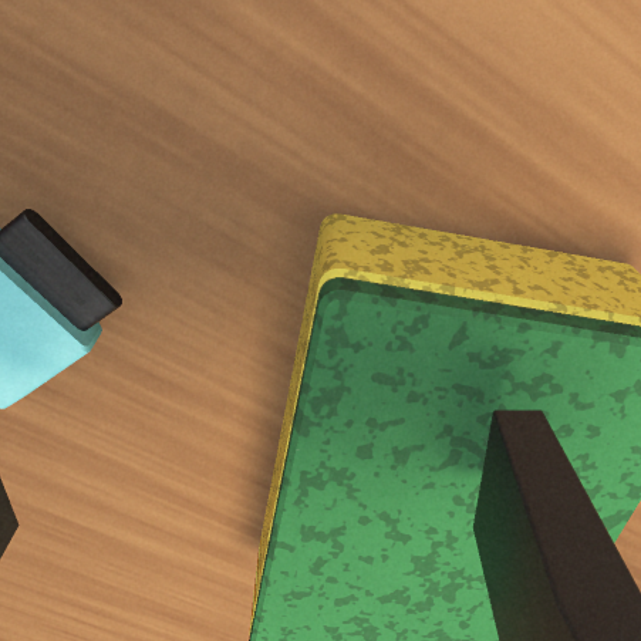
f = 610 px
Distance, the sponge at x=421, y=437 to the point at x=606, y=174? (in centimeters) Round it. Tell me briefly.
Answer: Somewhere around 6 cm.
Compute the depth of the plug at x=16, y=307 in camera coordinates. (in centimeters) Round it. Answer in a sentence.
Answer: It's 11 cm away.
Is the point at x=178, y=518 located more distant from the camera compared to the sponge at x=421, y=437? (yes/no)
Answer: Yes.
Measure how far the plug at x=16, y=307 and the point at x=384, y=444 are from each other. (in centimeters) Round it. Tell me briefly.
Answer: About 7 cm.
What distance is there between the point at x=408, y=49 and the point at x=178, y=518? (in centimeters) Round it. Answer in a sentence.
Answer: I get 12 cm.
What distance is there between the point at x=530, y=97 and the point at x=464, y=570? (in centimeters) Round it. Tell me briefly.
Answer: roughly 9 cm
Give the depth of the point at x=408, y=49 relative to the camera. (in centimeters) Round it. Answer in a sentence.
Answer: The depth is 10 cm.
distance camera the point at x=201, y=76
(in centimeters) Round it. Tell me briefly.
Answer: Depth: 10 cm.
